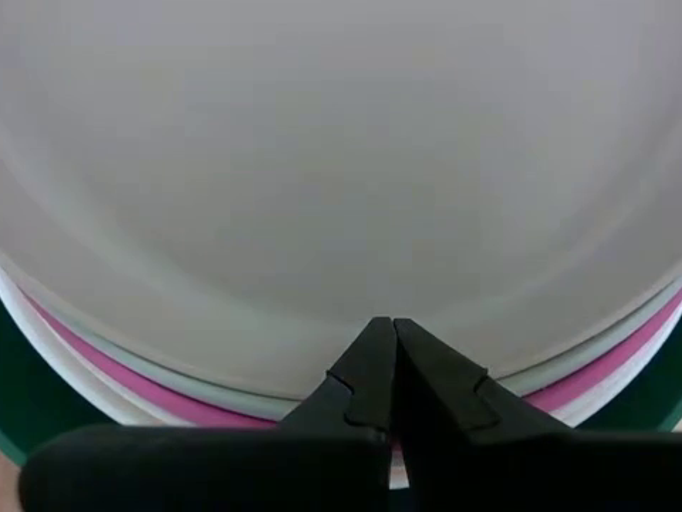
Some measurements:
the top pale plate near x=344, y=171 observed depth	125 millimeters
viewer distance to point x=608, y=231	114 millimeters
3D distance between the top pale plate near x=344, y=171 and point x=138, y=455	99 millimeters
